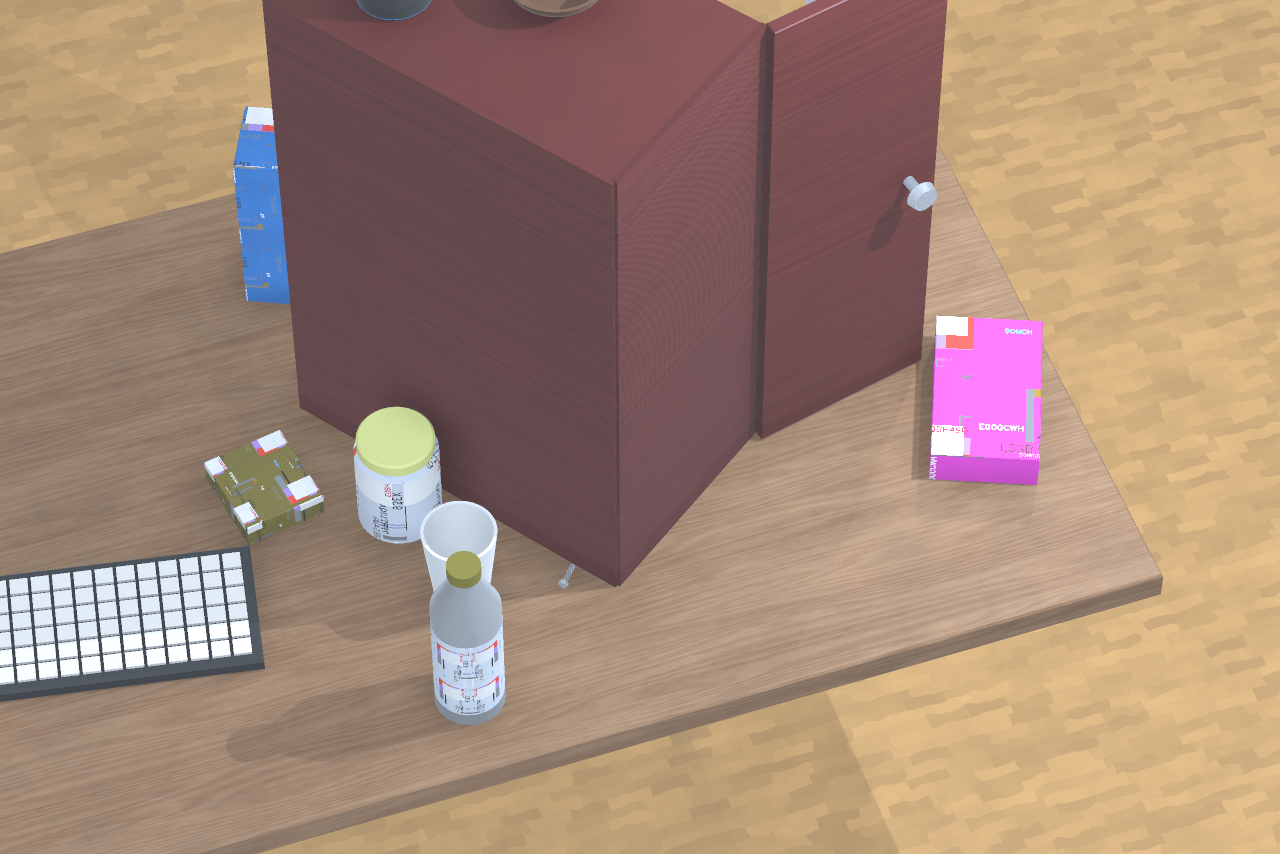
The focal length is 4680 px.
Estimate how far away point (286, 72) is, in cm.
393.7
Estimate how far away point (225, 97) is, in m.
5.45
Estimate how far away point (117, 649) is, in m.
4.12
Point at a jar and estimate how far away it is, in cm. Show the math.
Position in the image: (396, 473)
Opposite edges: (392, 407), (403, 542)
Size in pixels = sqrt((403 - 392)^2 + (542 - 407)^2) = 135 px
Physical size: about 12.7 cm
Distance = focal length * physical size / size in pixels = 4680 * 12.7 / 135 = 440.3 cm
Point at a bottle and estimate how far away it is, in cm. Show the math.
Position in the image: (467, 643)
Opposite edges: (431, 639), (502, 636)
Size in pixels = sqrt((502 - 431)^2 + (639 - 636)^2) = 71 px
Physical size: about 6.2 cm
Distance = focal length * physical size / size in pixels = 4680 * 6.2 / 71 = 408.7 cm
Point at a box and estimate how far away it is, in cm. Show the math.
Position in the image: (986, 400)
Opposite edges: (932, 398), (1040, 402)
Size in pixels = sqrt((1040 - 932)^2 + (402 - 398)^2) = 108 px
Physical size: about 9.8 cm
Distance = focal length * physical size / size in pixels = 4680 * 9.8 / 108 = 424.7 cm
